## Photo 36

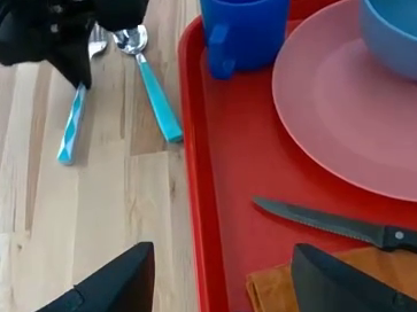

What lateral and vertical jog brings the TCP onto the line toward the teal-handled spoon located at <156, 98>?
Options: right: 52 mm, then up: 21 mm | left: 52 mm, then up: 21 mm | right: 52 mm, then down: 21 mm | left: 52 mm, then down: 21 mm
left: 52 mm, then up: 21 mm
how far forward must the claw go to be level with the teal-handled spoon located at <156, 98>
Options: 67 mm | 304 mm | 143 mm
304 mm
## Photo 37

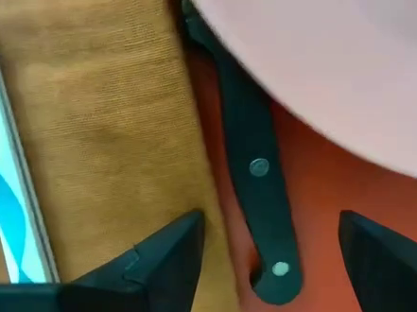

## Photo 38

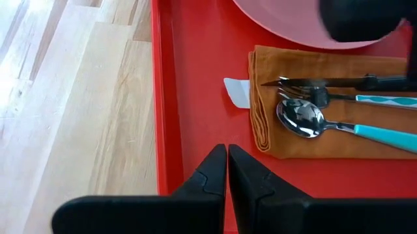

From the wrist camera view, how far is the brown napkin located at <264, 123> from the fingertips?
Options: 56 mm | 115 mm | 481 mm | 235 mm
115 mm
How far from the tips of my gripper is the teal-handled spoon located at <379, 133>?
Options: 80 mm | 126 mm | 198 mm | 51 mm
198 mm
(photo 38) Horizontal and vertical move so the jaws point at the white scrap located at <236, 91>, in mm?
right: 18 mm, then up: 4 mm
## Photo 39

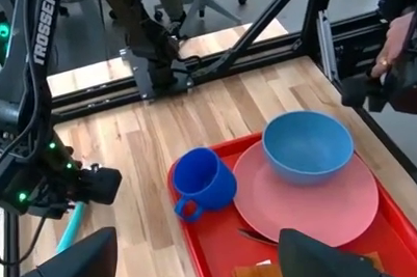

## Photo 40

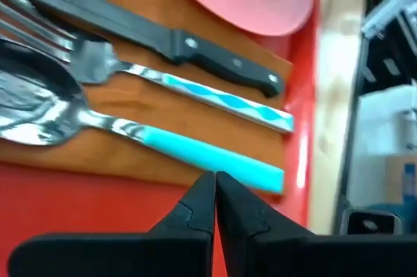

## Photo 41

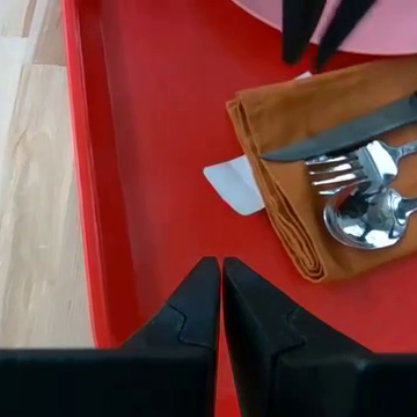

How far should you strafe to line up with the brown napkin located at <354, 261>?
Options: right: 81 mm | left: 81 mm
right: 81 mm
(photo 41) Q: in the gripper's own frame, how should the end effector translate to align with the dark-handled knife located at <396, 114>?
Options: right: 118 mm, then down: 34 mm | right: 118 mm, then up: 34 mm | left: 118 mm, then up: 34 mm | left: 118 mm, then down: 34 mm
right: 118 mm, then up: 34 mm
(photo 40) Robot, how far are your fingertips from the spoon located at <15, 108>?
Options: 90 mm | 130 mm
90 mm
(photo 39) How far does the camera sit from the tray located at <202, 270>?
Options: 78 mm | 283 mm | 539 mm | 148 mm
539 mm
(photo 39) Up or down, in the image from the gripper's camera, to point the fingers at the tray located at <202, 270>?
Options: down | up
down
